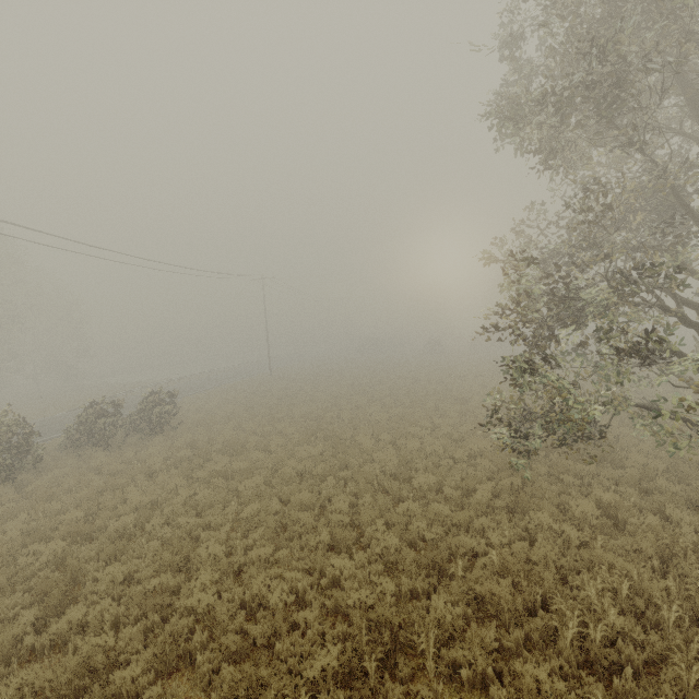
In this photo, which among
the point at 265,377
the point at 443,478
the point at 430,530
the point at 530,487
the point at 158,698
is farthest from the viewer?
the point at 265,377

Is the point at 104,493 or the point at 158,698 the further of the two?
the point at 104,493

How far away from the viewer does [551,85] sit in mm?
7293

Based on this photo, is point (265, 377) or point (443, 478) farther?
point (265, 377)

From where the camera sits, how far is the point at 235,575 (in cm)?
822

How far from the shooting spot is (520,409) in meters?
10.7

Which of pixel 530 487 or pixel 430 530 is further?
pixel 530 487

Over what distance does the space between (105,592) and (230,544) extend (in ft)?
8.73

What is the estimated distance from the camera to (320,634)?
619cm

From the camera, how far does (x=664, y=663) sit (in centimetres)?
523

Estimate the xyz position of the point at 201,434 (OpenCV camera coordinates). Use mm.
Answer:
(-8370, 4787, 19766)

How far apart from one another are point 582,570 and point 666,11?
11.4 metres

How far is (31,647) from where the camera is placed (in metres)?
6.55

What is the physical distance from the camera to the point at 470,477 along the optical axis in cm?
1141

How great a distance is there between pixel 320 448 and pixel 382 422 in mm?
3766

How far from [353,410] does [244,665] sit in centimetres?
1715

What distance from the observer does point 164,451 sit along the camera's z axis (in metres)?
16.7

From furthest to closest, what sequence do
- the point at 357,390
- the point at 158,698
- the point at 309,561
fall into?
the point at 357,390 > the point at 309,561 > the point at 158,698

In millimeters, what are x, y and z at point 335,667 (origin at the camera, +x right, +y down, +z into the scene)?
(-206, 4797, 5266)

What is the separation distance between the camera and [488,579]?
22.8 ft
